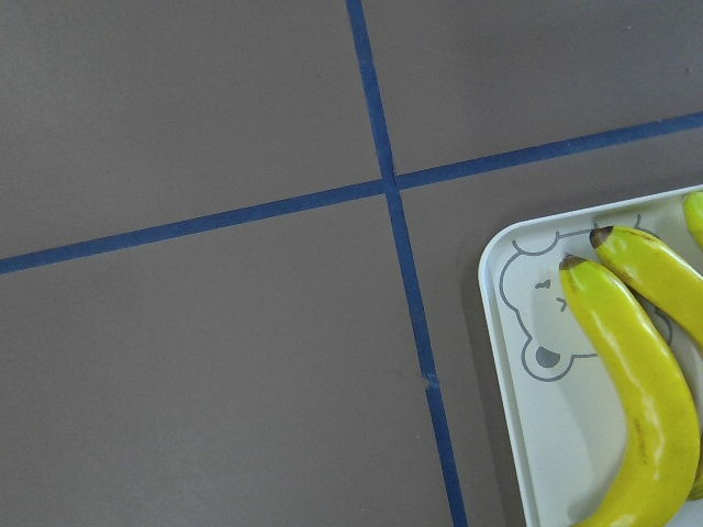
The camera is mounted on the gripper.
Q: Can you tell if the spot at pixel (356, 255) is more than 600 millimeters away from the camera?
A: nope
Q: How far is it from the spot at pixel (358, 62) over to the spot at pixel (616, 199), in mm? No need to be exact.
A: 193 millimeters
Q: Depth estimate for the spot at pixel (637, 474), please. In mm, please. No need to be exact.
A: 324 millimeters
Q: what is distance of the spot at pixel (616, 199) to the camera
In mm, please. No need to be exact.
A: 339 millimeters
Q: What is the Euclidean distance between the spot at pixel (103, 468) and the spot at pixel (637, 474), in mm? No need to be exact.
A: 355 millimeters
